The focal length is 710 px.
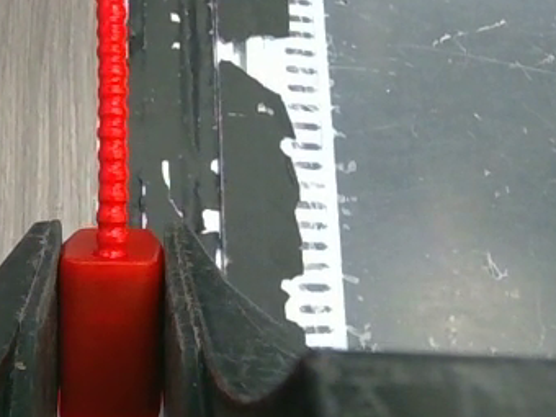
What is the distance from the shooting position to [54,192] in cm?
34.0

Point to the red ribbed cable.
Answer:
(110, 0)

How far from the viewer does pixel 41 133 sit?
34.2 cm

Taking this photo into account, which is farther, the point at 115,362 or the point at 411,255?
the point at 411,255

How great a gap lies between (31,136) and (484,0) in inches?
11.74

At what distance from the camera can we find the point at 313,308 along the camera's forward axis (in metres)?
0.39

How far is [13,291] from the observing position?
0.10m

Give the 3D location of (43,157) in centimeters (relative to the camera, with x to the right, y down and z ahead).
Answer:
(-11.7, -2.5, 34.0)

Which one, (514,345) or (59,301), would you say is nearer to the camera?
(59,301)

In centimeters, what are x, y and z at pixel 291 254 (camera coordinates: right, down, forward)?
(0.5, 2.4, 38.6)

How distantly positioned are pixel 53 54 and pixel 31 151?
2.12 inches

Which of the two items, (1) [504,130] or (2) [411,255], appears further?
(1) [504,130]

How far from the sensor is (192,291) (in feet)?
0.35

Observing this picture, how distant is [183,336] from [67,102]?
0.927ft

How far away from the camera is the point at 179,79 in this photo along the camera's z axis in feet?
1.24

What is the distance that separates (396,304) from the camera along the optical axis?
1.329 feet

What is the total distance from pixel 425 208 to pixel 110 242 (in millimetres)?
325

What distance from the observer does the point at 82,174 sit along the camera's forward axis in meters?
0.35
